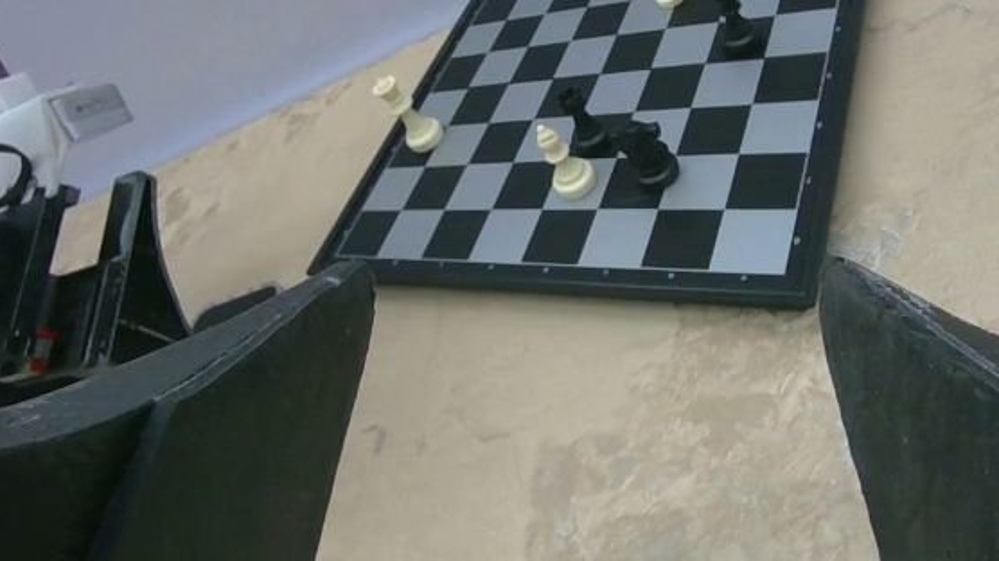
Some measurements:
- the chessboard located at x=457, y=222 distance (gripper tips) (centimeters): 32.1
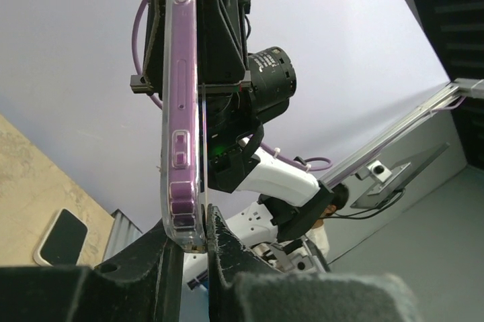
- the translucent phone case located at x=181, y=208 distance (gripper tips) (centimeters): 6.5
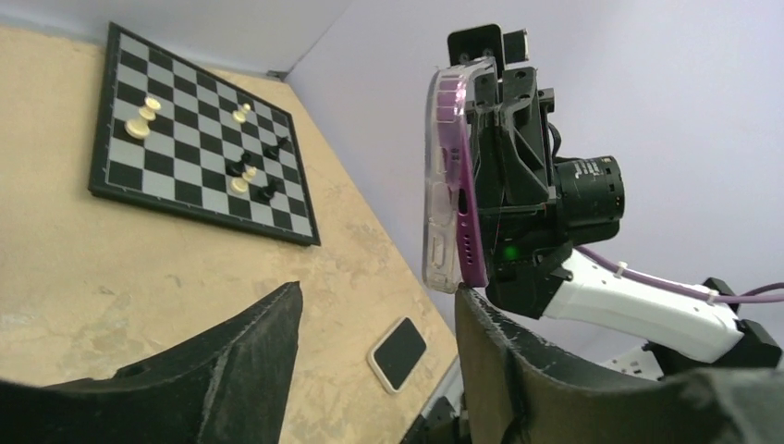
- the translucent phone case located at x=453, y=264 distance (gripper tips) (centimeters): 3.4
